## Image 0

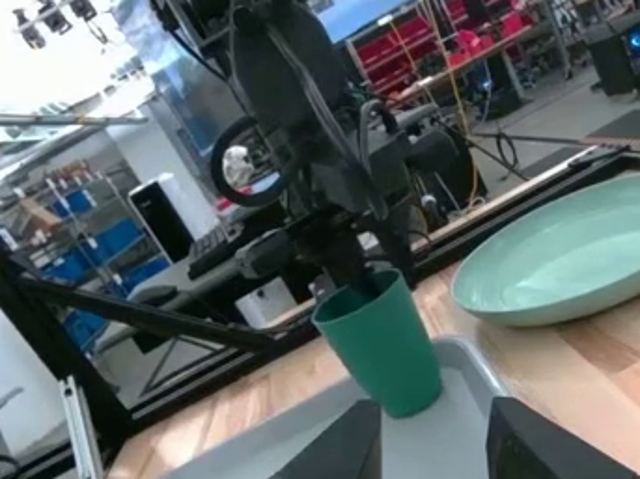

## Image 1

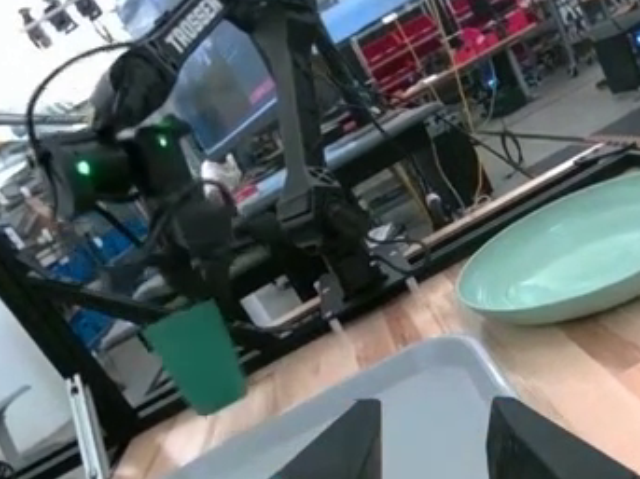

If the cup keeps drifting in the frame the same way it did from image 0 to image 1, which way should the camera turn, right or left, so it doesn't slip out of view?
left
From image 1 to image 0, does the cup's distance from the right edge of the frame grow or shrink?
shrink
